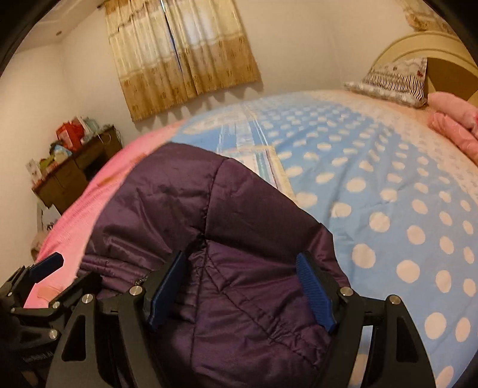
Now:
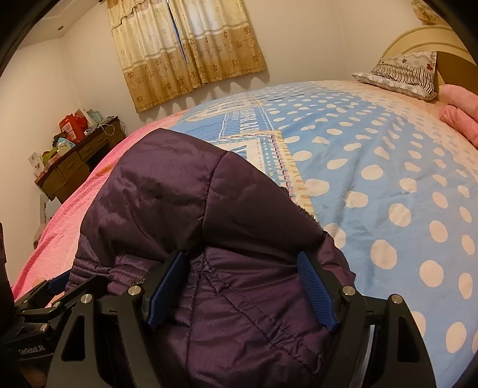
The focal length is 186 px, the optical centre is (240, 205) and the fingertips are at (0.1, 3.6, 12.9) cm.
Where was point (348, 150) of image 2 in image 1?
[336, 165]
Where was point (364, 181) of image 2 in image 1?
[348, 193]
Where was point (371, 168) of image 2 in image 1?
[356, 181]
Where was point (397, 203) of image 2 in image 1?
[377, 212]
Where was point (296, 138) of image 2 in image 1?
[289, 153]
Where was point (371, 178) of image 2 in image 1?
[355, 190]
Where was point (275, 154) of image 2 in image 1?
[270, 170]
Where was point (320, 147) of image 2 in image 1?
[310, 162]
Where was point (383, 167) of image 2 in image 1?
[367, 179]
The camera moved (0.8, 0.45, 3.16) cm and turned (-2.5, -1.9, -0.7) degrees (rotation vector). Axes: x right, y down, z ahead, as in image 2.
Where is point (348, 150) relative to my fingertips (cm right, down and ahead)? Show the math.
Match in image 1: (336, 165)
Lens distortion: too large to triangulate
Depth by eye ≈ 22.2 cm
Right of the camera ≈ 15.2 cm
Down from the camera ≈ -7.7 cm
Offset = (right, down, depth) − fingertips = (15.2, -7.7, 22.2) − (0.1, 3.6, 12.9) = (15.1, -11.3, 9.3) cm
Between the fingers? no
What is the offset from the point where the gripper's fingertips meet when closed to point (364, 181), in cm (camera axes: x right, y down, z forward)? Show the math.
Match in image 1: (348, 193)
Lens distortion: too large to triangulate
Depth by eye ≈ 17.2 cm
Right of the camera ≈ 13.7 cm
Down from the camera ≈ -2.6 cm
Offset = (right, down, depth) − fingertips = (13.7, -2.6, 17.2) − (0.1, 3.6, 12.9) = (13.6, -6.2, 4.3) cm
Between the fingers? no
